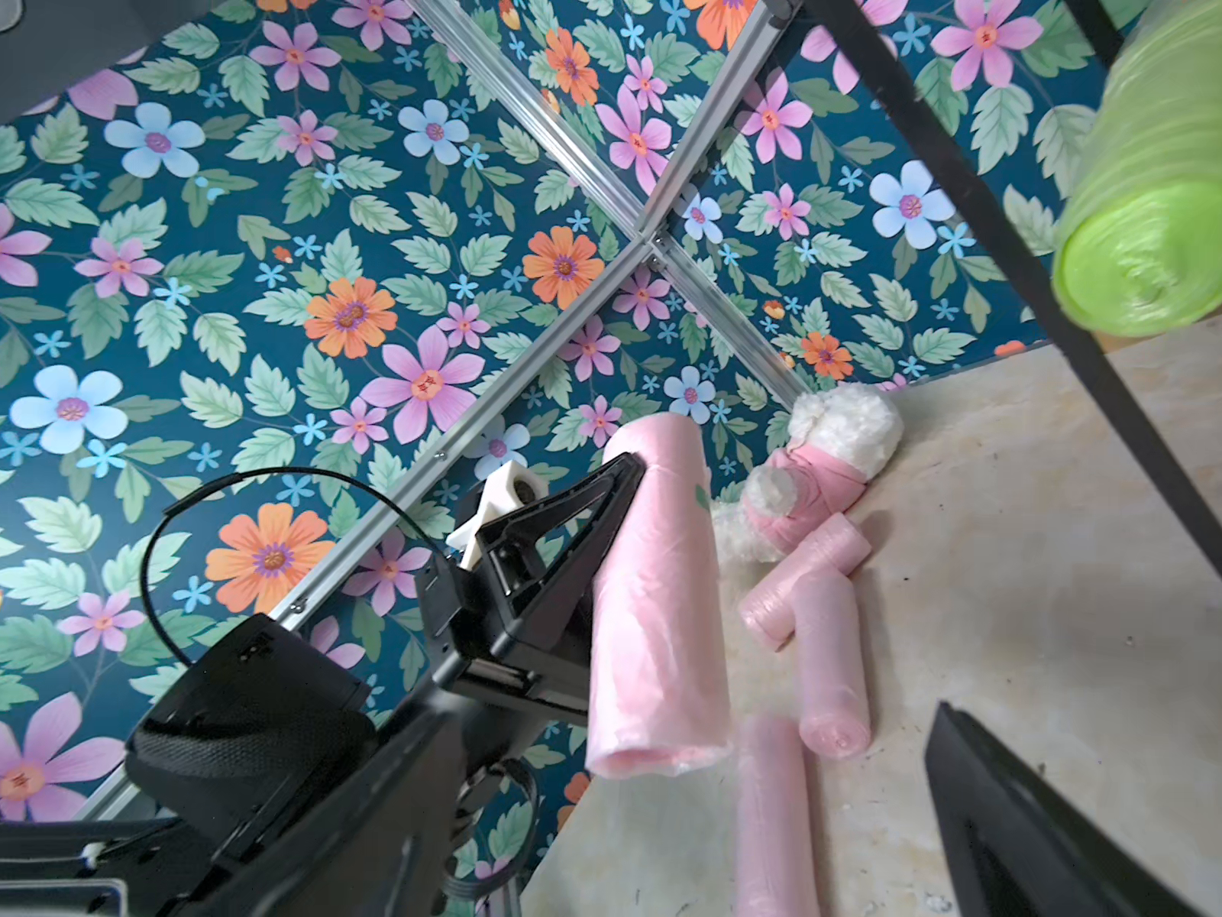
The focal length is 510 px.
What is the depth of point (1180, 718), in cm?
24.0
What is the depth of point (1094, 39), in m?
0.359
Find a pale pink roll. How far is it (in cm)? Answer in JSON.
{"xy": [658, 663], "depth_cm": 16.5}
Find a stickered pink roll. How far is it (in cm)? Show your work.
Location: (775, 845)
Edge pixels: (737, 816), (808, 816)
Span in pixels = 808 - 737 = 71 px
True span ≈ 4.6 cm
Depth = focal length × true span / span in pixels = 510 × 4.6 / 71 = 33.0 cm
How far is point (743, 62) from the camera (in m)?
0.494
